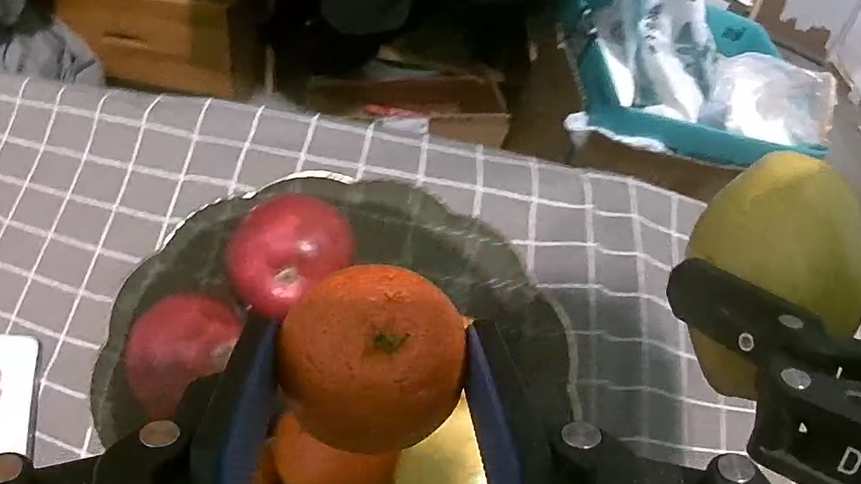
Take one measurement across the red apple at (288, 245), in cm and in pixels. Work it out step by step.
Real span ≈ 6.8 cm
Opposite edges: (234, 288), (337, 209)
Span in the image = √((337 − 234)² + (288 − 209)²) = 130 px
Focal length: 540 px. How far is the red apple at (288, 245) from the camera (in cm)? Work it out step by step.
Depth = focal length × real span / span in the image = 540 × 6.8 / 130 = 28.2 cm
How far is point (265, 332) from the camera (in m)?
0.107
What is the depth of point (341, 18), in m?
0.550
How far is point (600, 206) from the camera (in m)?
0.362
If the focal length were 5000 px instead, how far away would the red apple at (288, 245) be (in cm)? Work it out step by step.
Depth = focal length × real span / span in the image = 5000 × 6.8 / 130 = 261.5 cm
